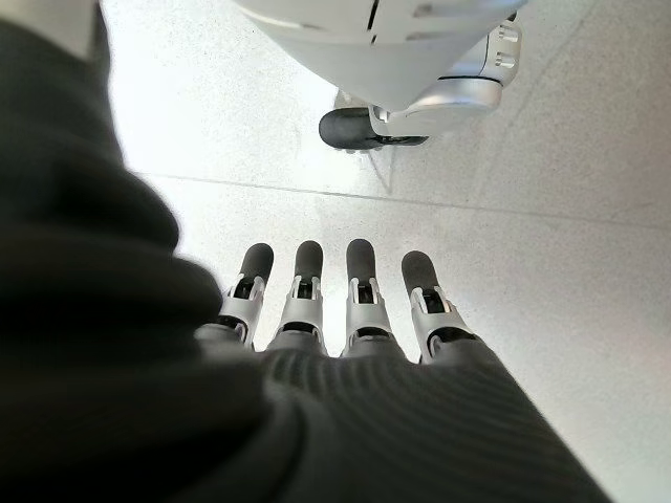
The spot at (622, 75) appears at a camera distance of 43.4 cm.
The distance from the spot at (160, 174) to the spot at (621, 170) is 74.1 cm.
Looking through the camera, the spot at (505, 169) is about 45.7 cm away.
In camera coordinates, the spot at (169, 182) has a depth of 56.0 cm.
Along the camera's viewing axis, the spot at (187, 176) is 54.8 cm out.
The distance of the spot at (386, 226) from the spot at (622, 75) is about 39.4 cm.
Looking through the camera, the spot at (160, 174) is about 55.9 cm away.
